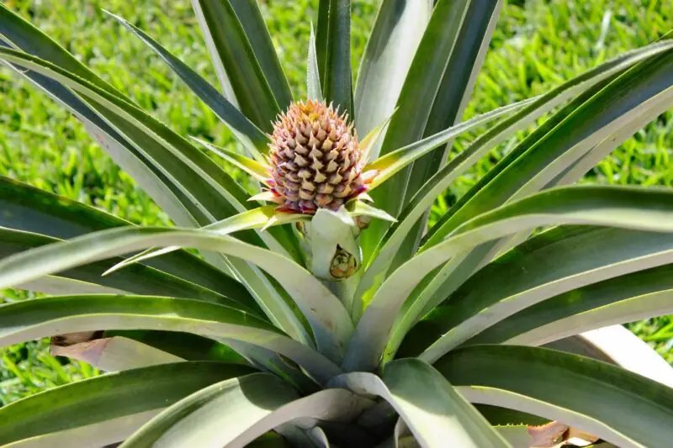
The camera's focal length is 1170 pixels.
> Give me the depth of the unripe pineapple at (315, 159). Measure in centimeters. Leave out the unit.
90.1
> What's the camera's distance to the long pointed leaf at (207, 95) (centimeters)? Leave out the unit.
99.9
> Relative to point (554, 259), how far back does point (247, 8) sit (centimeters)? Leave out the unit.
16.7
